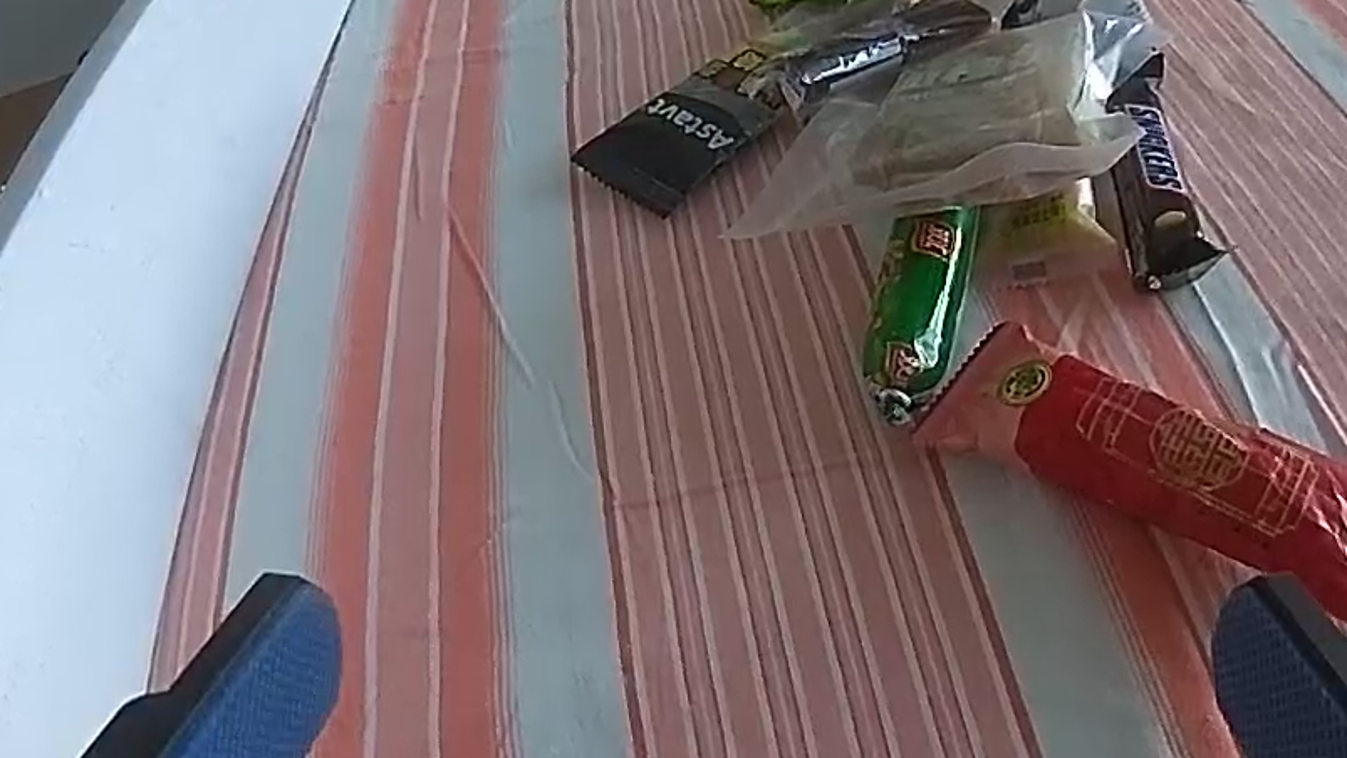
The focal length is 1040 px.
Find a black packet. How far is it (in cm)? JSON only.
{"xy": [686, 134], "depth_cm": 33.5}
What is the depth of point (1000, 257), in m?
0.295
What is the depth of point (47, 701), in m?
0.177
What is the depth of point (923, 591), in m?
0.229
